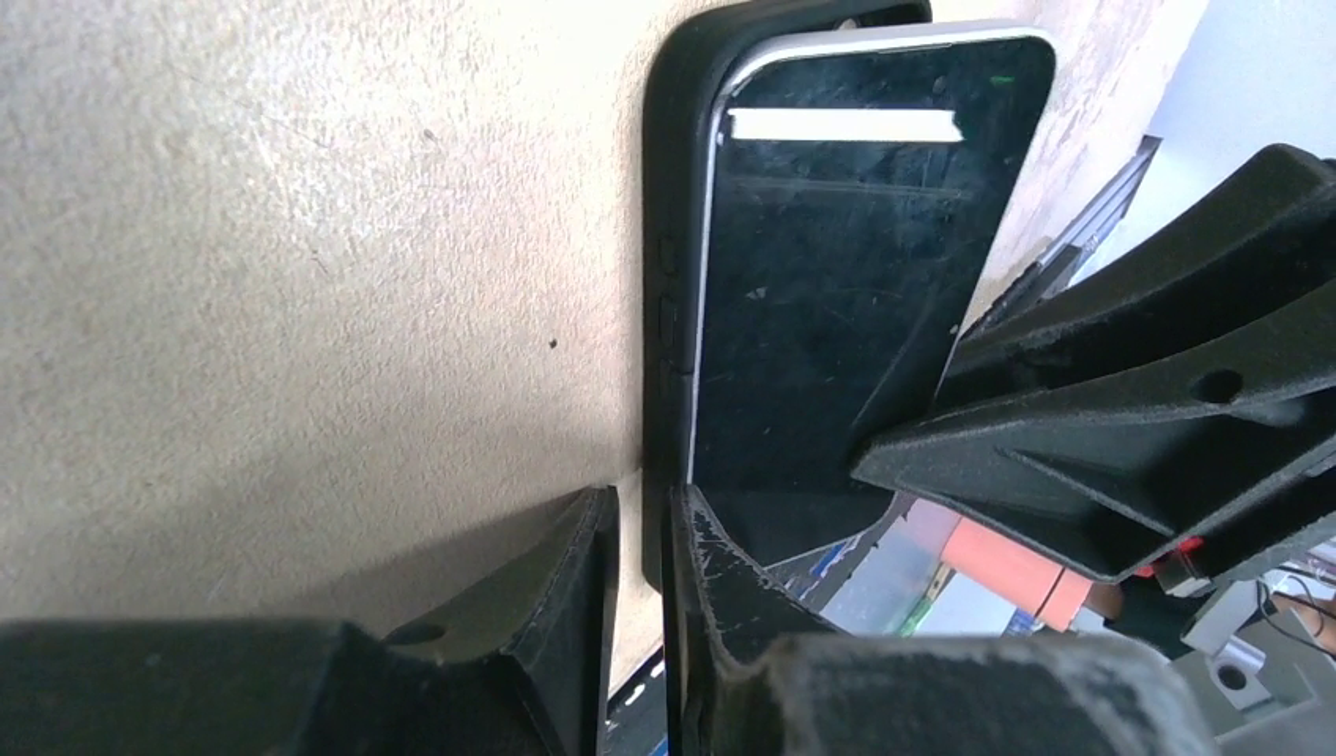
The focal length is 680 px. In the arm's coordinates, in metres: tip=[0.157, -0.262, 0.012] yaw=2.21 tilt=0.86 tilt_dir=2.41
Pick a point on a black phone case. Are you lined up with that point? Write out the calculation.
Black phone case: at (716, 35)
Spot straight below the gripper: (618, 482)
Gap right in the picture ≈ 0.017 m
Gap up in the picture ≈ 0.090 m
Picture right, in the arm's axes = (cos(yaw), sin(yaw)) = (cos(2.21), sin(2.21)) = (-0.597, 0.803)
Picture up, in the arm's axes = (-sin(yaw), cos(yaw)) = (-0.803, -0.597)
Move = gap right × picture right + gap up × picture up = 0.017 × (-0.597, 0.803) + 0.090 × (-0.803, -0.597) = (-0.082, -0.040) m
New position = tip + move = (0.157, -0.262) + (-0.082, -0.040) = (0.075, -0.302) m
Length of the move = √((-0.082)² + (-0.040)²) = 0.091 m
Lined up (within 0.02 m)? 0.091 ≥ 0.02, so no
